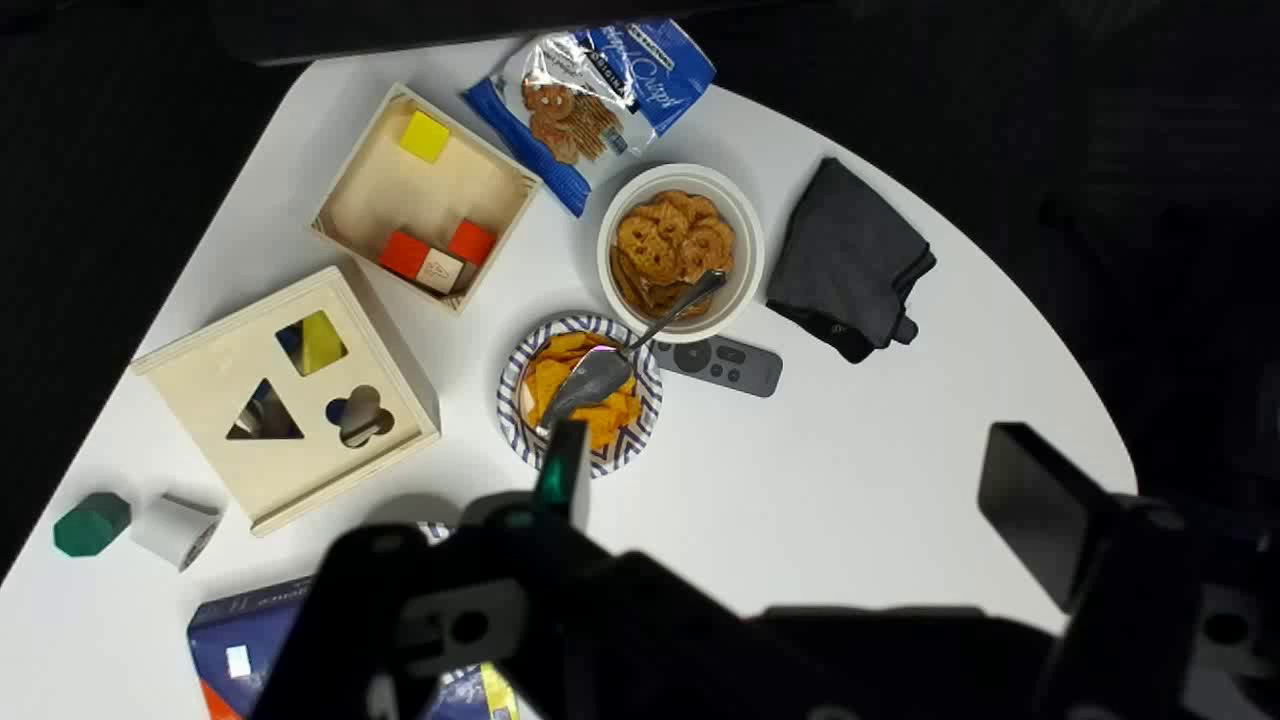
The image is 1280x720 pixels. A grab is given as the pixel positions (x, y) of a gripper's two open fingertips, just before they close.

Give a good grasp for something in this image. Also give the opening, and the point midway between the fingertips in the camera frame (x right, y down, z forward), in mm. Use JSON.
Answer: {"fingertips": [[340, 149], [374, 171]], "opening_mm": 30, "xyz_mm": [-234, -165, 598]}

